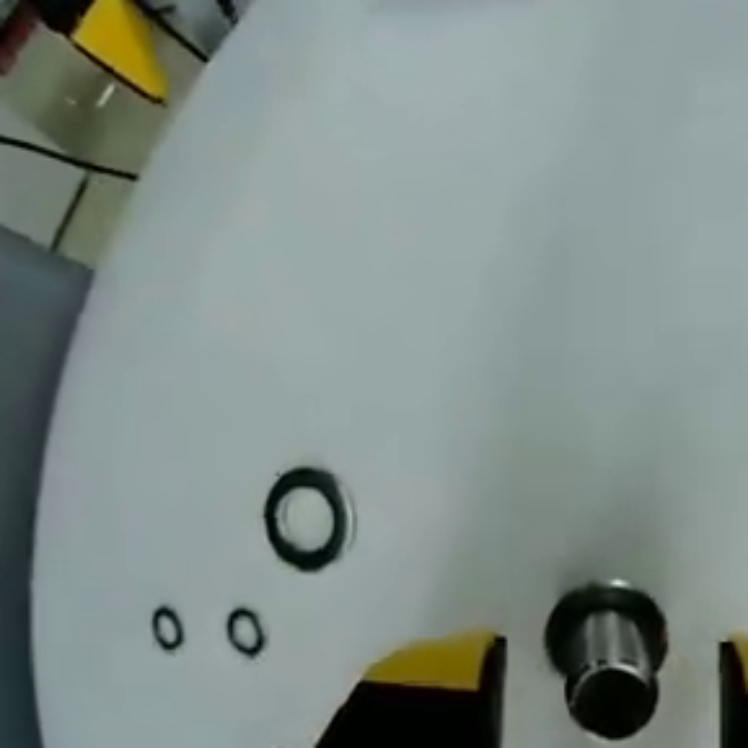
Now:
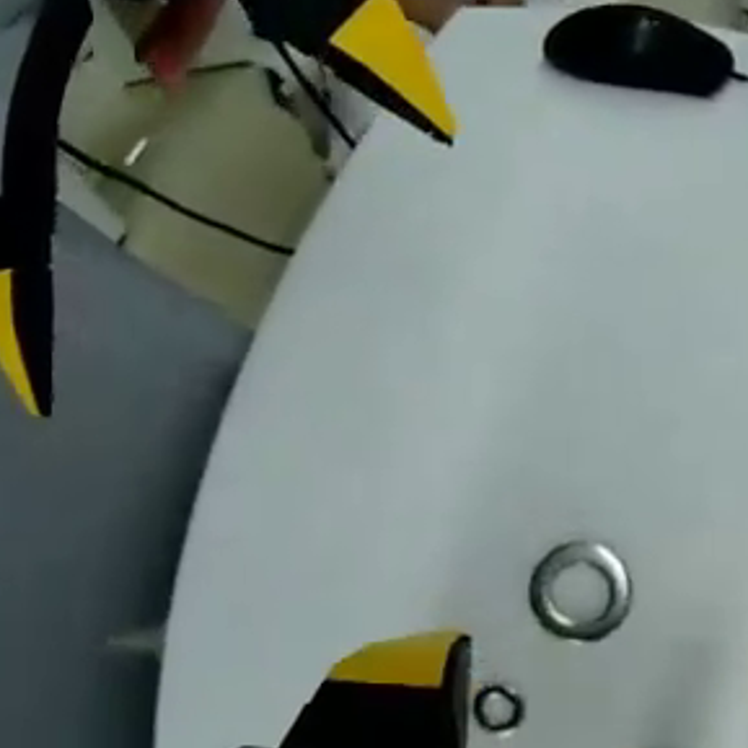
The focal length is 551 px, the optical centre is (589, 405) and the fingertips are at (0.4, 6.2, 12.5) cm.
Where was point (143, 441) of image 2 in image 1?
[13, 387]
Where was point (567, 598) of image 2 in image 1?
[300, 528]
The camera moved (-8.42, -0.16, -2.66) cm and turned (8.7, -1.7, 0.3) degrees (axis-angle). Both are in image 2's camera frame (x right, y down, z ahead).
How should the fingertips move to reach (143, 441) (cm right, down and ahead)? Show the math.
Same point in image 1: (13, 387)
Lens distortion: too large to triangulate
Depth by eye ≈ 18.8 cm
Right of the camera ≈ -20.2 cm
Down from the camera ≈ 1.6 cm
From the fingertips = (right, down, depth) − fingertips = (-20.2, 1.6, 18.8) − (0.4, 6.2, 12.5) = (-20.6, -4.6, 6.3) cm
Between the fingers? no
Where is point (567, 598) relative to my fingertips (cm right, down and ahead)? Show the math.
Same point in image 1: (300, 528)
Lens distortion: too large to triangulate
Depth by eye ≈ 18.4 cm
Right of the camera ≈ -0.8 cm
Down from the camera ≈ 6.8 cm
From the fingertips = (right, down, depth) − fingertips = (-0.8, 6.8, 18.4) − (0.4, 6.2, 12.5) = (-1.2, 0.6, 5.9) cm
Between the fingers? no
